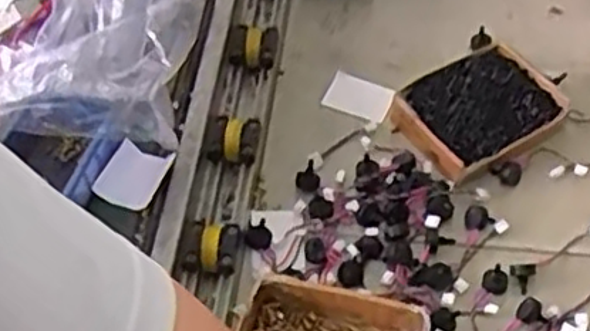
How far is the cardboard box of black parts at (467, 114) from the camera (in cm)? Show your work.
Edges: (411, 145), (548, 77)
Physical span ≈ 18.5 cm
Span in pixels = √((548 − 411)² + (145 − 77)²) = 153 px
Focal length ≈ 810 px
Depth = focal length × physical span ÷ span in pixels = 810 × 18.5 ÷ 153 = 97.9 cm
